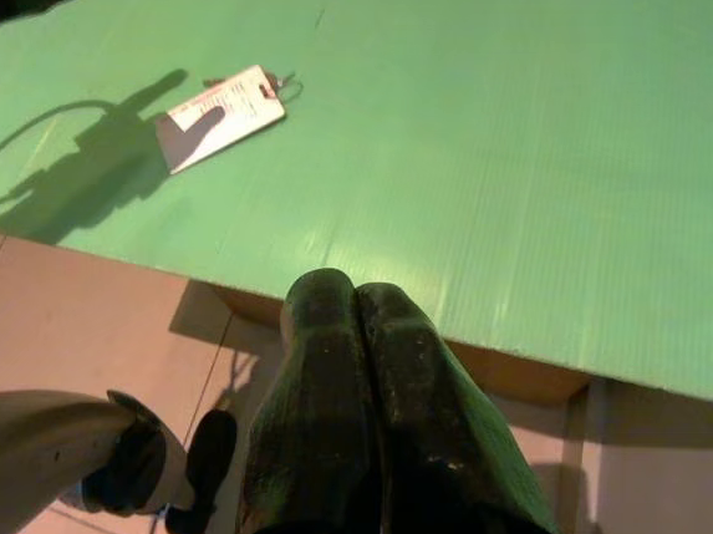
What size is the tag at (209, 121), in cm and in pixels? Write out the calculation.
True size ≈ 8.0 cm
Edge pixels: (160, 147), (273, 88)
Size in pixels = √((273 − 160)² + (147 − 88)²) = 127 px
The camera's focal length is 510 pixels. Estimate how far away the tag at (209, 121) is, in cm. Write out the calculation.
Distance = focal length × true size ÷ size in pixels = 510 × 8.0 ÷ 127 = 32.1 cm
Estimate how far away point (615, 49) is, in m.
0.265
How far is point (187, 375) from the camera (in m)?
0.743
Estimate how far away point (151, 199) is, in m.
0.310
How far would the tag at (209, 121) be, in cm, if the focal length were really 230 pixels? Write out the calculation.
Distance = focal length × true size ÷ size in pixels = 230 × 8.0 ÷ 127 = 14.5 cm
